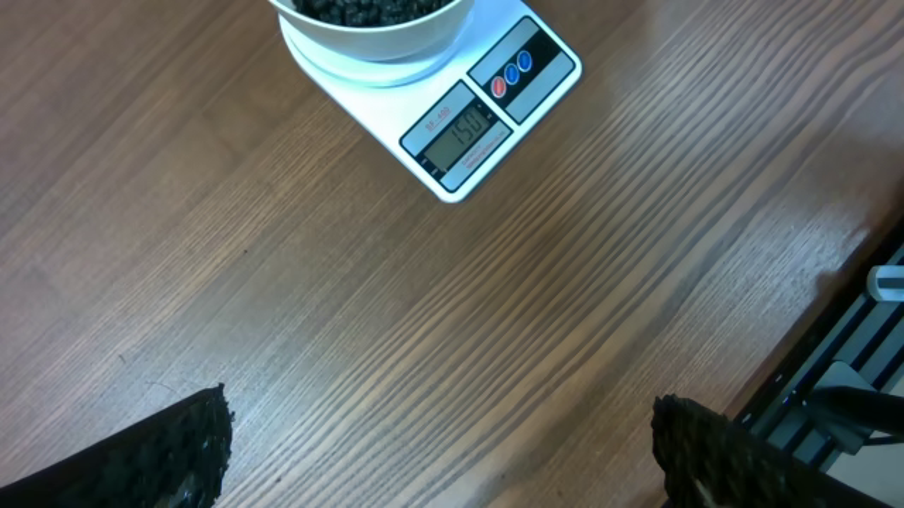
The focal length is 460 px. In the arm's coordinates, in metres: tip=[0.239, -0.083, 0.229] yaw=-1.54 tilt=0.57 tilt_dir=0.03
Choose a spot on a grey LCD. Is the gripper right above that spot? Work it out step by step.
Grey LCD: at (458, 137)
Where the gripper would land: (452, 339)
Gap right in the picture ≈ 0.003 m
Gap up in the picture ≈ 0.146 m
Picture right, in the arm's axes = (cos(yaw), sin(yaw)) = (cos(-1.54), sin(-1.54)) = (0.031, -1.000)
Picture up, in the arm's axes = (-sin(yaw), cos(yaw)) = (1.000, 0.031)
Move = gap right × picture right + gap up × picture up = 0.003 × (0.031, -1.000) + 0.146 × (1.000, 0.031) = (0.146, 0.002) m
Target = tip + move = (0.239, -0.083) + (0.146, 0.002) = (0.385, -0.081) m
Distance to move = √(0.146² + 0.002²) = 0.146 m
Lined up (within 0.02 m)? 0.146 ≥ 0.02, so no
